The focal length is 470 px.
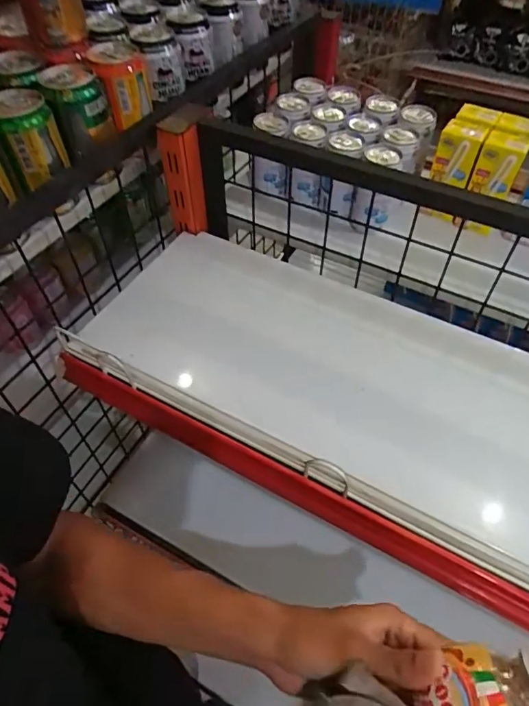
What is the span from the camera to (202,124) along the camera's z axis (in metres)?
0.54

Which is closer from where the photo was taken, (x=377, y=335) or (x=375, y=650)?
(x=375, y=650)

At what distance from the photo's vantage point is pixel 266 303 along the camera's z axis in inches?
22.23

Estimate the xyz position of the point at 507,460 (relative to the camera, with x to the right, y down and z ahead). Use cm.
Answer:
(22.5, 9.9, 44.0)

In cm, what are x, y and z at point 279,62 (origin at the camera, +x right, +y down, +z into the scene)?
(2.5, -48.9, 79.8)

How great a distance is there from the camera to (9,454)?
422 mm

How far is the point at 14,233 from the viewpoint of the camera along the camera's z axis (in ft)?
1.55

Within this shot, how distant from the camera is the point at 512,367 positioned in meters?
0.51

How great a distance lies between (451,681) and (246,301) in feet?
1.34

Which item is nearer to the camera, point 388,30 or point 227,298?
point 227,298

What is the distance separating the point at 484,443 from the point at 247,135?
407 millimetres

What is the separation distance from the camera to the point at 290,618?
34.3cm

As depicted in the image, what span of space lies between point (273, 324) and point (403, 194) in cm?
19.5

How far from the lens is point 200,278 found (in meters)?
0.58

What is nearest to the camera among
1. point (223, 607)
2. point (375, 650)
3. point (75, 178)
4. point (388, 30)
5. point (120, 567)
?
point (375, 650)

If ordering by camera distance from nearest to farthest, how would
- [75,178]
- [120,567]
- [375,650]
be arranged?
1. [375,650]
2. [120,567]
3. [75,178]

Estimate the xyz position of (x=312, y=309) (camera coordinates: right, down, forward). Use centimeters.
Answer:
(5.7, -5.1, 56.0)

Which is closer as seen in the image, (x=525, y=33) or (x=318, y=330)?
(x=318, y=330)

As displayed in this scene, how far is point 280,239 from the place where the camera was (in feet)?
2.13

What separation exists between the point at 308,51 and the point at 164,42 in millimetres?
345

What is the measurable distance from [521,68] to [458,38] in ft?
0.70

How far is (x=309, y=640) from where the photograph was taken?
324mm

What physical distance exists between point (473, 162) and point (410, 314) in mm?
211
